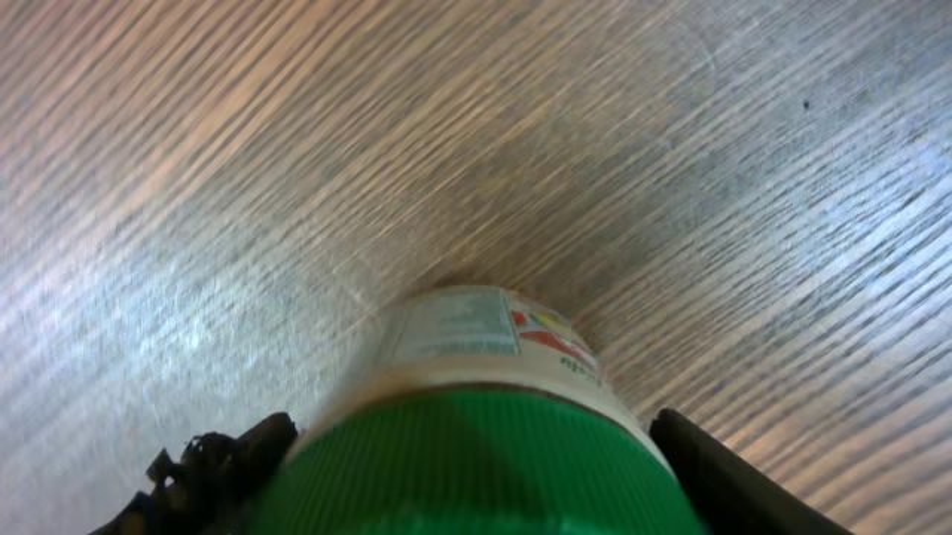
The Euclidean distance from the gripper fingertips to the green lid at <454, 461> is 3.6 centimeters.
